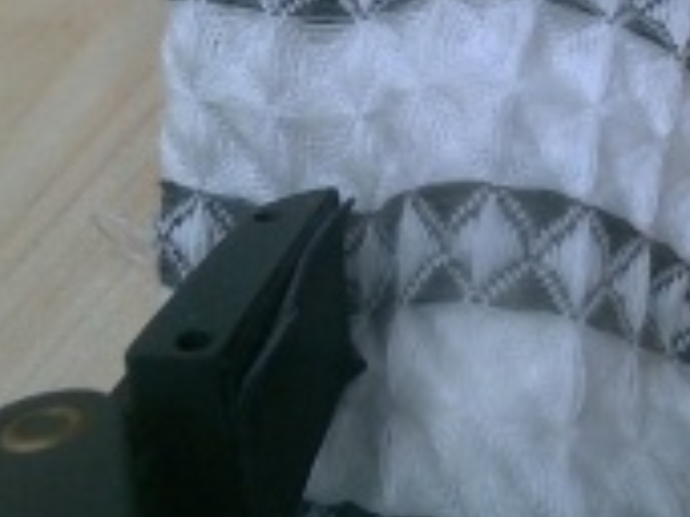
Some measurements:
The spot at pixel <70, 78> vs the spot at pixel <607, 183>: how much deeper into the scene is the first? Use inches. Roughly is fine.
2 inches
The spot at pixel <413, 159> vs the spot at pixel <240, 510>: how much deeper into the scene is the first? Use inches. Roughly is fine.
1 inch
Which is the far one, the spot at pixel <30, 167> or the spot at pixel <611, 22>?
The spot at pixel <30, 167>
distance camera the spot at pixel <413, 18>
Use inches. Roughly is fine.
4 inches
